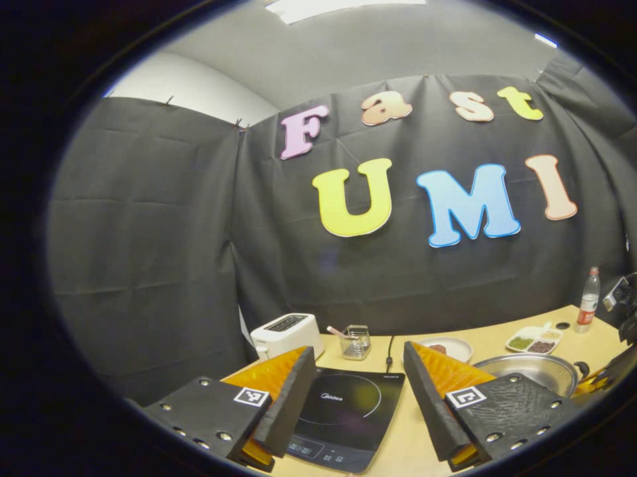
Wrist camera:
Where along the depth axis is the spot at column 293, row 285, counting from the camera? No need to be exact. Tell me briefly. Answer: The spot at column 293, row 285 has a depth from the camera of 95 centimetres.
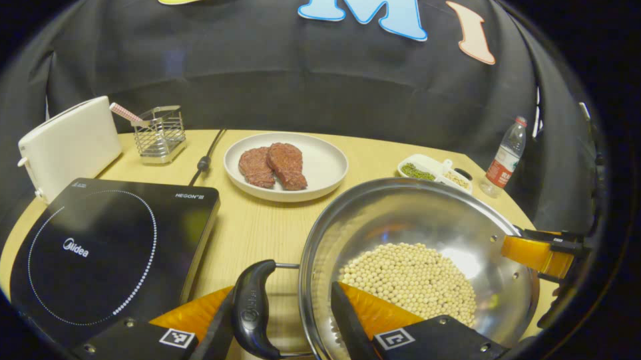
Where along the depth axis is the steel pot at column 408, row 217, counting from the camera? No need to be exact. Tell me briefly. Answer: The steel pot at column 408, row 217 has a depth from the camera of 25 centimetres.
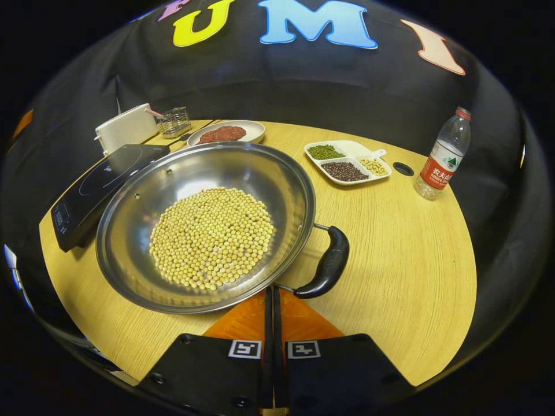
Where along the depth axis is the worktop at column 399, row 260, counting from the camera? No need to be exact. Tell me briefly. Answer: The worktop at column 399, row 260 has a depth from the camera of 21 centimetres.
